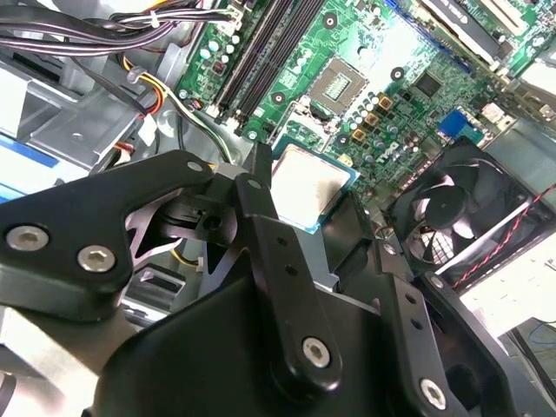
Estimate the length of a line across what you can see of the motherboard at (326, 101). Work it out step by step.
Real size: about 26.6 cm
Endpoints: (199, 101), (502, 101)
Size in pixels = 502 - 199 = 303 px
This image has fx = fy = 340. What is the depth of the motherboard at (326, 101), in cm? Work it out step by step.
Depth = focal length * real size / size in pixels = 340 * 26.6 / 303 = 29.8 cm
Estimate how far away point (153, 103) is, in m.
0.287
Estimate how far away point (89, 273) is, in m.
0.062
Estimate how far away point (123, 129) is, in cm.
22.4
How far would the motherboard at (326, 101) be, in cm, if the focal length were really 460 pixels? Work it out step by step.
Depth = focal length * real size / size in pixels = 460 * 26.6 / 303 = 40.4 cm
